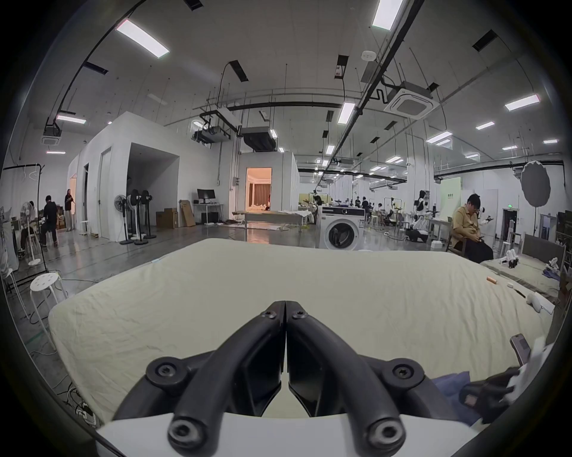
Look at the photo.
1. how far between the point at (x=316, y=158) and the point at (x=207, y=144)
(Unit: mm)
5506 millimetres
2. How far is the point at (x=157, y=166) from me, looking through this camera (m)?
4.343 metres
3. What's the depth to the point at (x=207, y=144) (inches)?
232.0 inches
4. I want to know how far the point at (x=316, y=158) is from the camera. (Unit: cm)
846.0 centimetres
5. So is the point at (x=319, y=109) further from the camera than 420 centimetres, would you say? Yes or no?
yes
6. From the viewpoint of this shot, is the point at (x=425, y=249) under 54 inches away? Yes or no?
no
